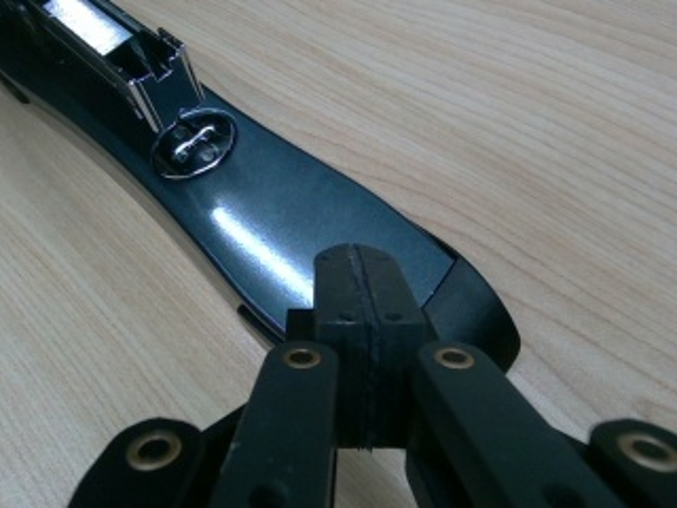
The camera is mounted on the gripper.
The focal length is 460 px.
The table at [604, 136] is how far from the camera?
6.1 in.
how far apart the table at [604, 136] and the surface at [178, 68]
5.3 in or so.
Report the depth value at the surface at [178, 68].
4.7 in from the camera.
